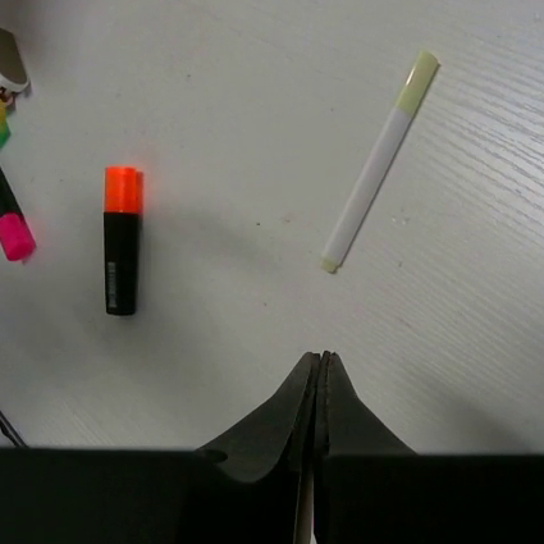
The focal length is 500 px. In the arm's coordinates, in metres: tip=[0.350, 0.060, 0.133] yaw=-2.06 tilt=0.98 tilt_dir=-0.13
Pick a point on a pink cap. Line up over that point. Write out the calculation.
Pink cap: pixel (14, 234)
Where the gripper would land: (442, 344)
Error right in the image ≈ -0.360 m
Error up in the image ≈ 0.079 m
Image right, in the arm's axes = (cos(yaw), sin(yaw)) = (cos(-2.06), sin(-2.06)) = (-0.470, -0.883)
Image up, in the arm's axes = (-sin(yaw), cos(yaw)) = (0.883, -0.470)
Move = error right × image right + error up × image up = -0.360 × (-0.470, -0.883) + 0.079 × (0.883, -0.470) = (0.239, 0.281) m
Goal = tip + move = (0.350, 0.060) + (0.239, 0.281) = (0.589, 0.341) m
Distance to move = √(0.239² + 0.281²) = 0.369 m
Lined up before moving (within 0.02 m)? 0.369 ≥ 0.02, so no
